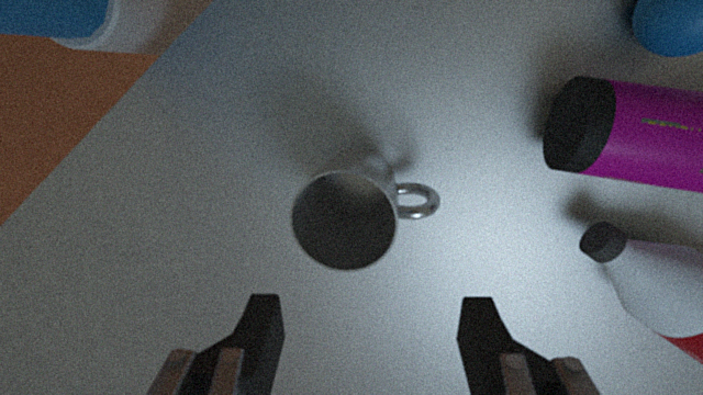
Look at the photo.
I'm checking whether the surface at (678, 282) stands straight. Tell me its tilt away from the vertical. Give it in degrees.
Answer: 58 degrees
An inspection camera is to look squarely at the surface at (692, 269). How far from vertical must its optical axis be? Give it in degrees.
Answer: 53 degrees
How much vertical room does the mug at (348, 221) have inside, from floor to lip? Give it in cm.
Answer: 8.8 cm
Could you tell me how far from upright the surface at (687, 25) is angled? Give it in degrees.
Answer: 54 degrees
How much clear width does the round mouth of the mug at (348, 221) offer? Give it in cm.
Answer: 7.0 cm
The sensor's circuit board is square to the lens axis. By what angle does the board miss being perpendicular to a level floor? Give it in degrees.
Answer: 70 degrees
